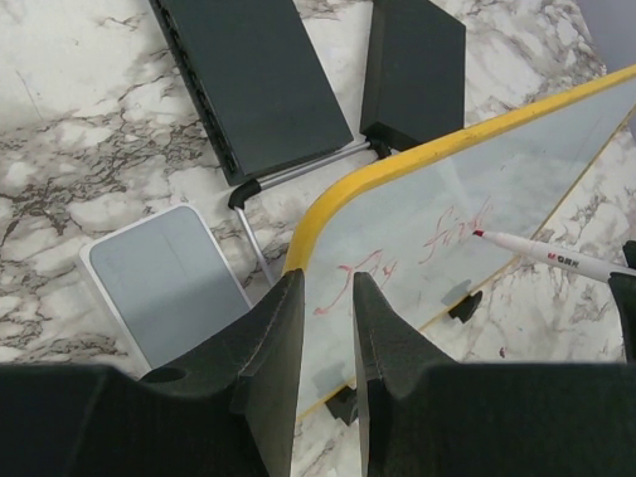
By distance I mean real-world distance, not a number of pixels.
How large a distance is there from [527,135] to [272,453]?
175mm

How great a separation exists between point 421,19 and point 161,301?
1.122 ft

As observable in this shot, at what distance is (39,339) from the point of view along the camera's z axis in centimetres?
26.4

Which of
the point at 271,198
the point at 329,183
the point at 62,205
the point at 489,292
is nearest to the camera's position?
the point at 62,205

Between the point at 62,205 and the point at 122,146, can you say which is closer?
the point at 62,205

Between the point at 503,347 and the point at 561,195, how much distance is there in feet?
0.545

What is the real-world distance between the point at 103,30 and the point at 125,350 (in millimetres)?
198

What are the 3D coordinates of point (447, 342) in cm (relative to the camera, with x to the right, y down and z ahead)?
(10.9, 8.8, 41.2)

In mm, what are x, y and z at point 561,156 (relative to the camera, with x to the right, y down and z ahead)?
(139, -47, 271)

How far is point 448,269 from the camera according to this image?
29.1 centimetres

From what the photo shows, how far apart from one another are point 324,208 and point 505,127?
91mm

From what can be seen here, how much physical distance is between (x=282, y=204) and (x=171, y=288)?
107 millimetres

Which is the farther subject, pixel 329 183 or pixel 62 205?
pixel 329 183

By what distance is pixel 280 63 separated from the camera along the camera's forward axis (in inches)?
13.80

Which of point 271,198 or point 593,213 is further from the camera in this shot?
point 593,213

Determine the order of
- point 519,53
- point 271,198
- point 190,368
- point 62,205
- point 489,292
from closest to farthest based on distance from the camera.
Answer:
1. point 190,368
2. point 62,205
3. point 271,198
4. point 489,292
5. point 519,53

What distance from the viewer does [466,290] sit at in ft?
1.211

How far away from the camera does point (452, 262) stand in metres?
0.283

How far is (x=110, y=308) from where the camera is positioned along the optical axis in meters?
0.265

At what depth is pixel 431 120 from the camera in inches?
16.64

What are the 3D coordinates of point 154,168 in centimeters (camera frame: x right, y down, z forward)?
(-10.2, -4.4, 31.3)

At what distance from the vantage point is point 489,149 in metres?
0.191

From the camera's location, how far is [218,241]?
32.6 cm
